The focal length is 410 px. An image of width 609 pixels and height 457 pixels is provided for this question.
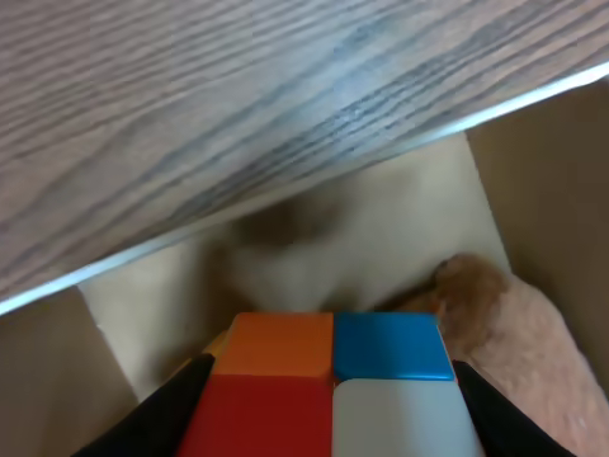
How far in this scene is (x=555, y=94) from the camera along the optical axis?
0.076 metres

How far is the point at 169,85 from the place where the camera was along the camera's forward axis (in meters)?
0.175

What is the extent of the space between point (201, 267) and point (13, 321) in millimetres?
68

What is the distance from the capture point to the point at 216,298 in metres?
0.187

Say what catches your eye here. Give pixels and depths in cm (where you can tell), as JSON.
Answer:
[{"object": "brown plush", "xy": [524, 337]}, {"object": "block", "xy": [340, 372], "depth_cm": 7.9}]

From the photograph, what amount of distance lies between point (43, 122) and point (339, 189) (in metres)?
0.126

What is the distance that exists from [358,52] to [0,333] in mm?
165

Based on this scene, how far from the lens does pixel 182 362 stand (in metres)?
0.191

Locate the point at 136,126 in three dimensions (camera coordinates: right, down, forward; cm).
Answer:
(-7.0, -4.3, 17.8)

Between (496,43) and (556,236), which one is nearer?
(556,236)

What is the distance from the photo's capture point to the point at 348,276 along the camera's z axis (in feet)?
0.602

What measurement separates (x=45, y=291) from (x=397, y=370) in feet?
0.232

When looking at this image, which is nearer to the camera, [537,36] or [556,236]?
[556,236]

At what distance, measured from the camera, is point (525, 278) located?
6.58 inches

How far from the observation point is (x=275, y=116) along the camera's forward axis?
6.92 inches

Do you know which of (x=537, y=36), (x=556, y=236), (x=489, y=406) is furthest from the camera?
(x=537, y=36)

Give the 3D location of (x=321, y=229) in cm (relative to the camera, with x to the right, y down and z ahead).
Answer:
(0.8, 0.0, 18.1)

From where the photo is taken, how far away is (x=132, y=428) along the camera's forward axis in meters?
0.063
